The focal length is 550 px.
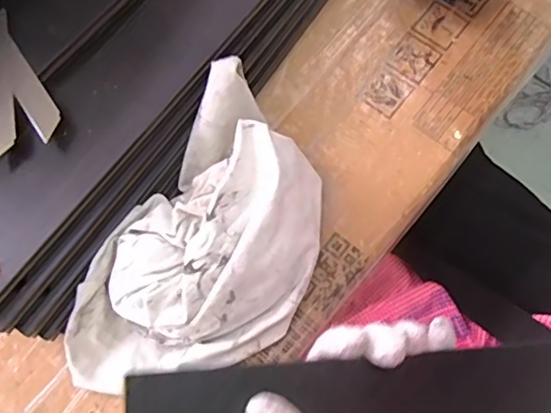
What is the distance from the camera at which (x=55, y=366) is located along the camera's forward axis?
36.9 centimetres

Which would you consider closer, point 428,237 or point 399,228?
point 399,228

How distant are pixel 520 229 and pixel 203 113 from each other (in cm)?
28.1

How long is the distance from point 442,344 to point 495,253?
6.42 inches

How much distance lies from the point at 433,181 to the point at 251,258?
0.490ft

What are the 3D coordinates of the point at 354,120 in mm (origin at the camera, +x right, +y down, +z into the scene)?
(59, -64, 412)

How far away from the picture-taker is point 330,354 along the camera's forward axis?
288mm

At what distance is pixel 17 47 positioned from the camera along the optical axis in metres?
0.348

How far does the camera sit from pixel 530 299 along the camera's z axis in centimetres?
43.5

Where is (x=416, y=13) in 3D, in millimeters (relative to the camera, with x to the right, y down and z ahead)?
(109, -150, 431)

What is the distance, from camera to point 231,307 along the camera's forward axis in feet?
1.128

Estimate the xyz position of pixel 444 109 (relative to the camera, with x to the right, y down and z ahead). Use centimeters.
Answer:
(12.4, -7.2, 40.8)

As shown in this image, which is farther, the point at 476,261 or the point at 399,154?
the point at 476,261

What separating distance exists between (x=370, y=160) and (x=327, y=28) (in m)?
0.113

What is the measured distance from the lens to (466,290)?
460 millimetres

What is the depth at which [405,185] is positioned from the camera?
0.395 m

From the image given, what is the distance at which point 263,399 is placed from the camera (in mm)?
258

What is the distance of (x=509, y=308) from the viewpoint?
1.446ft

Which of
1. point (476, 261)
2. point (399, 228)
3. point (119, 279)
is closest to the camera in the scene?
point (119, 279)

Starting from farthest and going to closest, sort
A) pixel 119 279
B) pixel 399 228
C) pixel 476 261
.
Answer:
1. pixel 476 261
2. pixel 399 228
3. pixel 119 279

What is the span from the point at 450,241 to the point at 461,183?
0.174ft

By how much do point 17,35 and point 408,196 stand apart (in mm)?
283

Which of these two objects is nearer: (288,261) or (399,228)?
(288,261)
